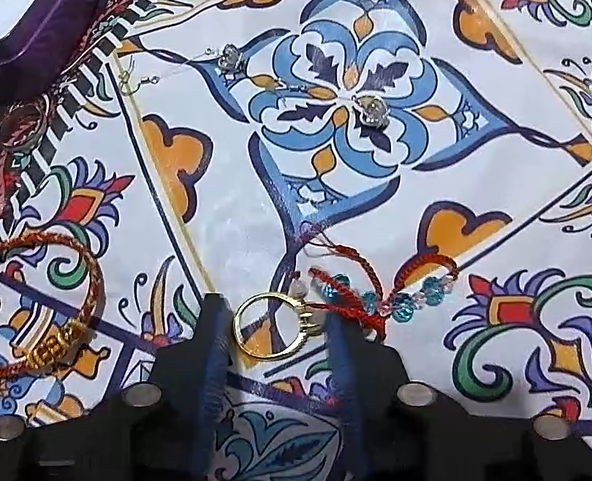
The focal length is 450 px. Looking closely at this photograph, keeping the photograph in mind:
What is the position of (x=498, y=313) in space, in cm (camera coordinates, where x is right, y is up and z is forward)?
(5.4, -2.0, 11.1)

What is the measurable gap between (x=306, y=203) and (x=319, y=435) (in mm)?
67

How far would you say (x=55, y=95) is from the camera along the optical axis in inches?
6.22

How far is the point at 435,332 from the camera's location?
0.117 meters

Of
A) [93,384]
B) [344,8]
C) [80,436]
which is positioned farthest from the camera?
[344,8]

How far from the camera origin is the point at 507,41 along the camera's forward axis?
150mm

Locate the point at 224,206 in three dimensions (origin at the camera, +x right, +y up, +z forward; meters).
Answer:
(-0.022, 0.010, 0.136)

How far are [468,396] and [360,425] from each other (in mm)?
38

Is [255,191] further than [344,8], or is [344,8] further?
[344,8]

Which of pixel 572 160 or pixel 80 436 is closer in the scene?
pixel 80 436

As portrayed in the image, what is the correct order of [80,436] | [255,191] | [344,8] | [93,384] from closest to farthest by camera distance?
[80,436], [93,384], [255,191], [344,8]

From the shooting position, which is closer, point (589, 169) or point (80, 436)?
point (80, 436)

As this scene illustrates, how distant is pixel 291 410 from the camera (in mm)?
114

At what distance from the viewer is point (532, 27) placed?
147 millimetres

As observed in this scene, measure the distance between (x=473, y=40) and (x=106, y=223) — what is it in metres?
0.148

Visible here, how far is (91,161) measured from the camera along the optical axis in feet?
0.472

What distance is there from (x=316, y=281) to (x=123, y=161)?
2.98 inches

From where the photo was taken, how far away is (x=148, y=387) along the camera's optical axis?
82mm

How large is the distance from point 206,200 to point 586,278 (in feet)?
0.372

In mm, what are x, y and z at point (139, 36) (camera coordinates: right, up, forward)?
(-64, 84, 166)

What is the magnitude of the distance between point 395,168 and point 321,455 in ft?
0.290

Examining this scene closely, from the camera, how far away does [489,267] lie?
0.412ft

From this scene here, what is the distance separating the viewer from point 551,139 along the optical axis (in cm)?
13.9
